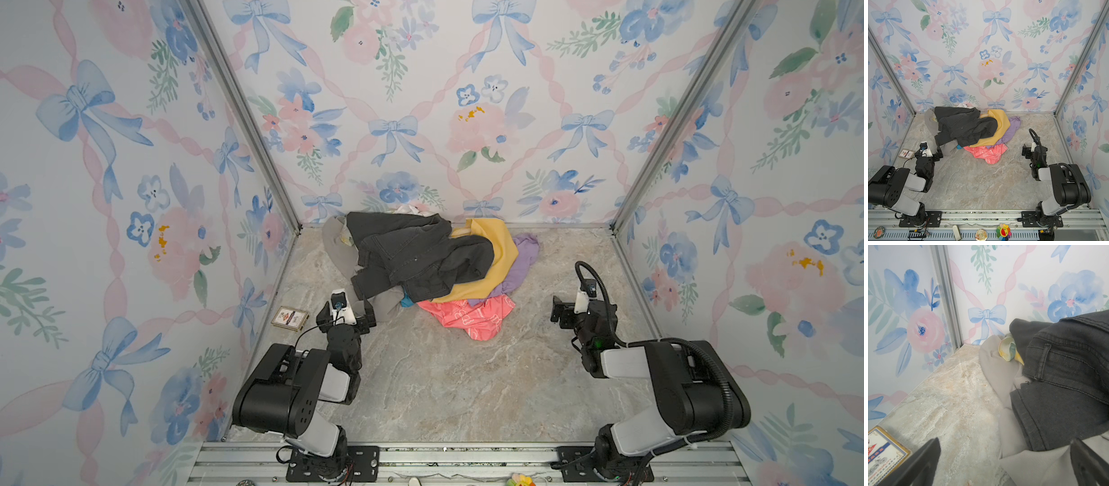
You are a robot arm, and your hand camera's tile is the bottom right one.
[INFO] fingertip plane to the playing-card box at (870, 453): 5.6 cm
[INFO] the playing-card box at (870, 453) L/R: Left
